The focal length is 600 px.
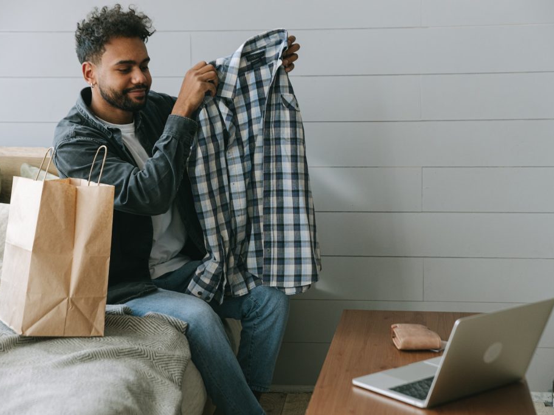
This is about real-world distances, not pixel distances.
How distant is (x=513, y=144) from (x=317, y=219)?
0.76 m

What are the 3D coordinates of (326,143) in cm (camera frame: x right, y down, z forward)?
(19, -24, 222)

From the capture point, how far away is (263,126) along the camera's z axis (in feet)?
6.08

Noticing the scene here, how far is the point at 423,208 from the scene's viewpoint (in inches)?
86.7

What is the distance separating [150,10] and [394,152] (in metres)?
1.04

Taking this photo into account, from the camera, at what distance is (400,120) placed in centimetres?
218

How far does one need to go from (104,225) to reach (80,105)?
1.91 ft

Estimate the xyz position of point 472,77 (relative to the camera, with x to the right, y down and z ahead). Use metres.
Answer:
(0.70, -0.47, 2.13)

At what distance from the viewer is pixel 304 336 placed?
234cm

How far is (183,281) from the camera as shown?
1.88m

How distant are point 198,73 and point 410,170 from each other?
876 mm

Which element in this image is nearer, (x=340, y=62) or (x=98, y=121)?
(x=98, y=121)

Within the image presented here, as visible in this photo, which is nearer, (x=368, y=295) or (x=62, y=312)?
(x=62, y=312)

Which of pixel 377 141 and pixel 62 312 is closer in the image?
pixel 62 312

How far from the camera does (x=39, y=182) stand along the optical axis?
1.38m

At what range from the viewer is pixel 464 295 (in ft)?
7.29

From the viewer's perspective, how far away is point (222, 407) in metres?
1.62

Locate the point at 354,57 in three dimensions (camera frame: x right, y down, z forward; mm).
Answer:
(281, -547, 2178)

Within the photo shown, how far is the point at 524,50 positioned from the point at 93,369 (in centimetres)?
176

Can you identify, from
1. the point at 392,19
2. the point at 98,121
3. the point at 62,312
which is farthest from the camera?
the point at 392,19

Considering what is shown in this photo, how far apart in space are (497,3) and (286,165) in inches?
38.5

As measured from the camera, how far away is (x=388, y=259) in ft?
7.37

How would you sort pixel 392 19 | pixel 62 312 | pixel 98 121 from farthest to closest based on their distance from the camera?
pixel 392 19
pixel 98 121
pixel 62 312
